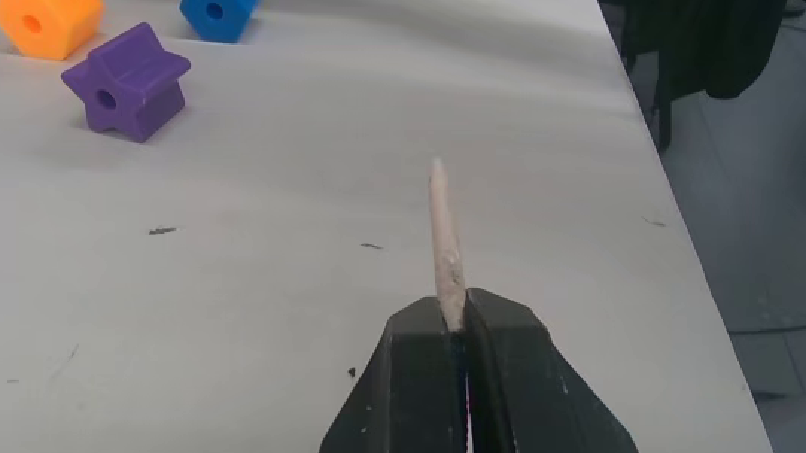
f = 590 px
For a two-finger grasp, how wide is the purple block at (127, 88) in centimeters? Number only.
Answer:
3.8
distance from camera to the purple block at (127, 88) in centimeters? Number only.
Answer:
19.6
